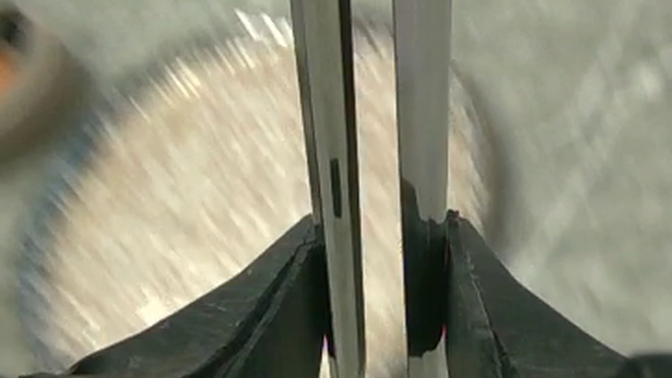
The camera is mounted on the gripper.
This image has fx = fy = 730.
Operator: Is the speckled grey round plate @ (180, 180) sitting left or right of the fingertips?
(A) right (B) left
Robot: B
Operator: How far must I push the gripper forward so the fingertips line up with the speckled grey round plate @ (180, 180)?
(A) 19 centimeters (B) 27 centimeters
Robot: A
